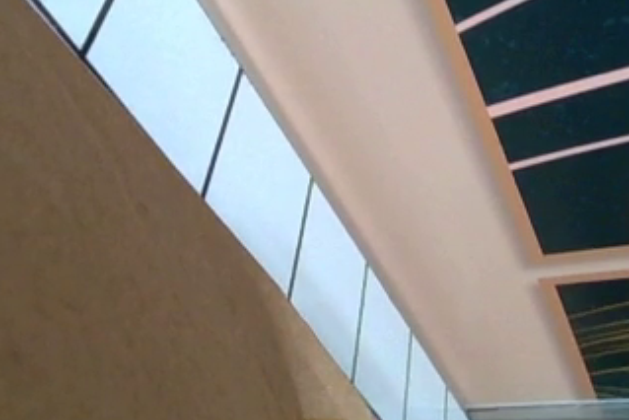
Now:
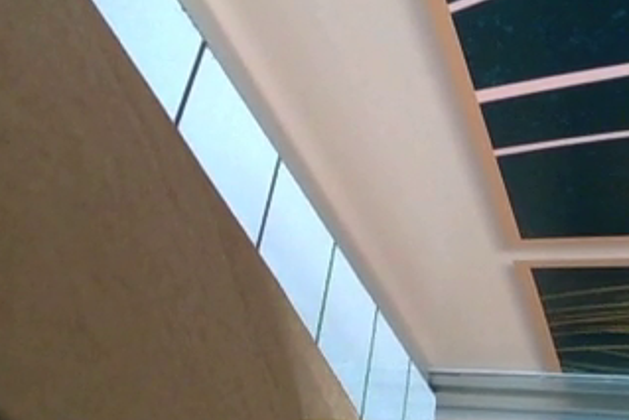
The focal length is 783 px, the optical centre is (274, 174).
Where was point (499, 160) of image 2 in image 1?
[515, 174]
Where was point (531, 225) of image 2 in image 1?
[551, 240]
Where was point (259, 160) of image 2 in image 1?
[292, 184]
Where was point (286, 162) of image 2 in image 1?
[319, 186]
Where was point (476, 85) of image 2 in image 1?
[487, 101]
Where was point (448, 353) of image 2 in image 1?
[485, 386]
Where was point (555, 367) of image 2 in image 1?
[589, 393]
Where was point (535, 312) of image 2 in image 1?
[564, 333]
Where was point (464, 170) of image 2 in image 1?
[483, 187]
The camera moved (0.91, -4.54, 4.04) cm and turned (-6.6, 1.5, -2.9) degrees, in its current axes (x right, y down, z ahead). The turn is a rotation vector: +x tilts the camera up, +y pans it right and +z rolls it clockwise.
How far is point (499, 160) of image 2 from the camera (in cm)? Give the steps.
Match in image 1: (515, 174)
Lens distortion: small
Corrected for the turn = (515, 174) rotated by (6.6, -1.5, 2.9) degrees = (496, 95)
Shift in y = 95 - 160 = -65 px
Pixels from centre = 95 - 174 = -79 px
Depth = (focal length * move down - pixels from centre * move ahead) / shift = (783 * (-4.54) - (-79) * 4.04) / (-65) = (-3554.82 - (-319.16)) / (-65) = -3235.66 / (-65) = 49.8 cm
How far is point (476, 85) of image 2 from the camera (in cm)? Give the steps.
Match in image 1: (487, 101)
Lens distortion: small
Corrected for the turn = (487, 101) rotated by (6.6, -1.5, 2.9) degrees = (474, 20)
Shift in y = 20 - 85 = -65 px
Pixels from centre = 20 - 174 = -154 px
Depth = (focal length * move down - pixels from centre * move ahead) / shift = (783 * (-4.54) - (-154) * 4.04) / (-65) = (-3554.82 - (-622.16)) / (-65) = -2932.66 / (-65) = 45.1 cm
